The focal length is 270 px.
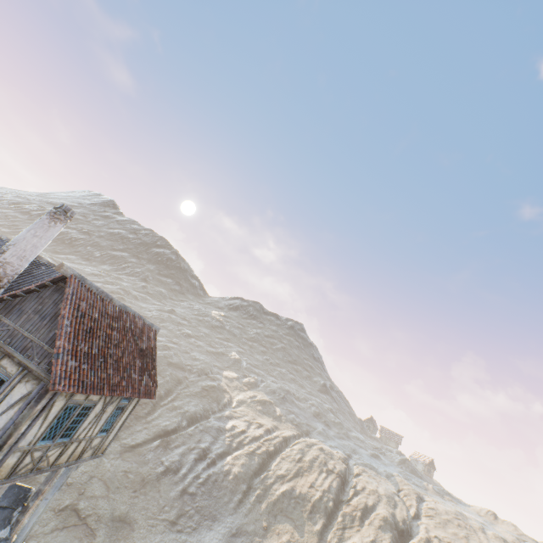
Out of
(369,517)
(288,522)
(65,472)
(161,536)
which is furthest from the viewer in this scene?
(369,517)

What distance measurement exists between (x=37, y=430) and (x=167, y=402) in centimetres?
3393

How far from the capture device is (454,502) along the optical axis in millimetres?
48562

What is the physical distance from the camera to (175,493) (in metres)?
26.3

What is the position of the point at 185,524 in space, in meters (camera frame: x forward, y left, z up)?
(24.17, 7.67, -22.55)

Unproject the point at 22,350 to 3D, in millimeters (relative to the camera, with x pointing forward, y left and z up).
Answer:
(8570, 7861, -2504)

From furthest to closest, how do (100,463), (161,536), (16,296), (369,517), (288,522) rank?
(369,517)
(288,522)
(100,463)
(161,536)
(16,296)

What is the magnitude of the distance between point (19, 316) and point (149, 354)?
664 centimetres

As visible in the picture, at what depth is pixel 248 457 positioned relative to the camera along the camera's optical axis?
34531 millimetres

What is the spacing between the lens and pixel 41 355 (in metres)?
8.51

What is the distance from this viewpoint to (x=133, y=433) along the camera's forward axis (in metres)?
30.8

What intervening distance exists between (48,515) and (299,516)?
23013 mm

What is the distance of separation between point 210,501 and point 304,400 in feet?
143

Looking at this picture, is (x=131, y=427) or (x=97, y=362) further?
(x=131, y=427)

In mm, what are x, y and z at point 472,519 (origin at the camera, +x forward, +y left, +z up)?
(40719, -30094, -37219)

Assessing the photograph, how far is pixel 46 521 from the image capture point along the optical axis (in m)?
19.0

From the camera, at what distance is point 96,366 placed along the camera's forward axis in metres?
9.86

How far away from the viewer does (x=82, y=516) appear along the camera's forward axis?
810 inches

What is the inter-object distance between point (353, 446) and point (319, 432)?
32.1 feet

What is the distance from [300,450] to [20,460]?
39870 millimetres

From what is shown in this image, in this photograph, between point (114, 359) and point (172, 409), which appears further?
point (172, 409)

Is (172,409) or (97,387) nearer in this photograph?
(97,387)

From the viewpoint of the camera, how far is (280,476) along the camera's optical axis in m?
33.7
